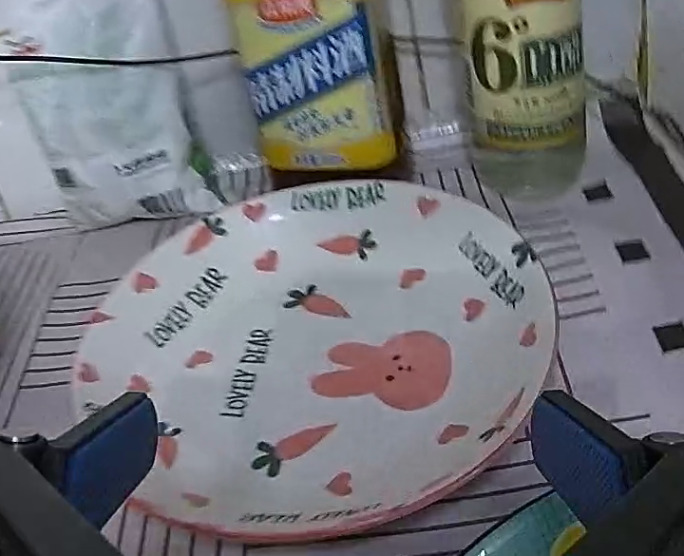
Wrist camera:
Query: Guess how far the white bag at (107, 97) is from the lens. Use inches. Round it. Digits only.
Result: 15
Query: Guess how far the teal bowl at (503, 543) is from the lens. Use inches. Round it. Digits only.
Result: 8
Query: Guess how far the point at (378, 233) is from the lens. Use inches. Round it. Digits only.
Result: 14
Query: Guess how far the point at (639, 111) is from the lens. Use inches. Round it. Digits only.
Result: 16
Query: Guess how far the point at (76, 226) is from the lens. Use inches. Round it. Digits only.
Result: 18
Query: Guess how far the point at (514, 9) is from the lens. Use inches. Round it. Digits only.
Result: 12
